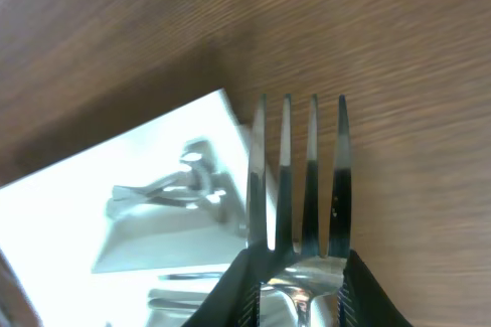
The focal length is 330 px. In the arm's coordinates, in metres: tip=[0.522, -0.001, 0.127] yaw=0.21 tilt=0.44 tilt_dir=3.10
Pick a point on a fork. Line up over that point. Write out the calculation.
Fork: pixel (309, 280)
Going straight down, the gripper lands at: (295, 264)
Gap right in the picture ≈ 0.006 m
Gap up in the picture ≈ -0.002 m
Picture right, in the arm's axes = (cos(yaw), sin(yaw)) = (cos(0.21), sin(0.21)) = (0.978, 0.208)
Picture up, in the arm's axes = (-sin(yaw), cos(yaw)) = (-0.208, 0.978)
Move = gap right · picture right + gap up · picture up = 0.006 · (0.978, 0.208) + (-0.002) · (-0.208, 0.978) = (0.006, -0.001) m
Goal = tip + move = (0.522, -0.001) + (0.006, -0.001) = (0.528, -0.002) m
Distance to move = √(0.006² + (-0.001)²) = 0.006 m
Lined up already (within 0.02 m)? 0.006 < 0.02, so yes
